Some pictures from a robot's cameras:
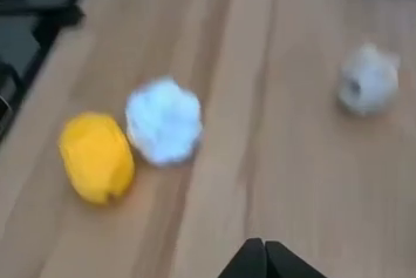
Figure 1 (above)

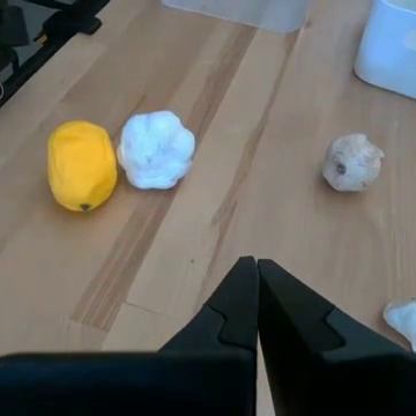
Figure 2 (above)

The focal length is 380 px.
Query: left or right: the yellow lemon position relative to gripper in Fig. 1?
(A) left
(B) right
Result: A
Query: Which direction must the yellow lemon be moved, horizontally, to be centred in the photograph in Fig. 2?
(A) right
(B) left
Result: A
